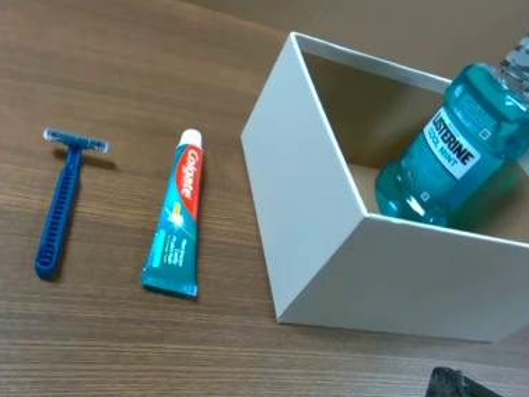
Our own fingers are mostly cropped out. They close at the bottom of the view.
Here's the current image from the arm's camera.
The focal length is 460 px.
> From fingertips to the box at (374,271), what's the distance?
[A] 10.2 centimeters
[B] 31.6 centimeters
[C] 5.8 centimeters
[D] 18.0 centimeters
[D] 18.0 centimeters
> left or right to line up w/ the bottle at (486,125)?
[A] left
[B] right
[B] right
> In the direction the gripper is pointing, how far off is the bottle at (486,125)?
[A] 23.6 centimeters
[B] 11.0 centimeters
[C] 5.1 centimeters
[A] 23.6 centimeters
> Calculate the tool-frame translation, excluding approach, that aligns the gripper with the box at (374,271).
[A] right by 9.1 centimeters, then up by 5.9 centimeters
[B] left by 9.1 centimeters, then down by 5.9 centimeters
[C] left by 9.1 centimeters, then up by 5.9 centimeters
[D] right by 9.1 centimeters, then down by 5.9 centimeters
[D] right by 9.1 centimeters, then down by 5.9 centimeters
